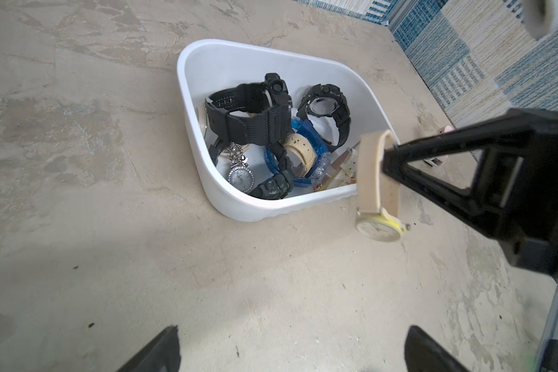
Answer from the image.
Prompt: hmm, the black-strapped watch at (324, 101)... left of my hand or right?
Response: In this image, the black-strapped watch at (324, 101) sits on the gripper's right.

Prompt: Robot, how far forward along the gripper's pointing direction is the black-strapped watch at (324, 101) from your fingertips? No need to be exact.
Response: For the fingertips to be even with the black-strapped watch at (324, 101), the arm must advance 27 cm.

